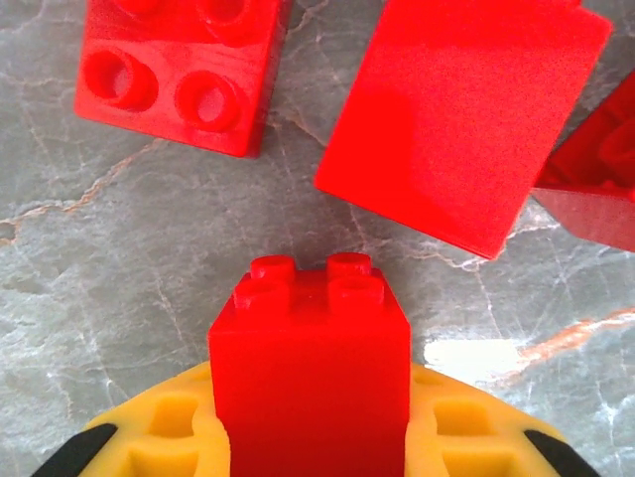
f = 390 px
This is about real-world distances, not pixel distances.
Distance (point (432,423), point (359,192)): 4.0 cm
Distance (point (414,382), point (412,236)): 3.3 cm
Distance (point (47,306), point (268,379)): 6.8 cm
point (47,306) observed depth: 9.5 cm
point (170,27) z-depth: 6.6 cm
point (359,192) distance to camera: 6.0 cm
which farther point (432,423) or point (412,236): point (412,236)
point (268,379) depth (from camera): 6.1 cm
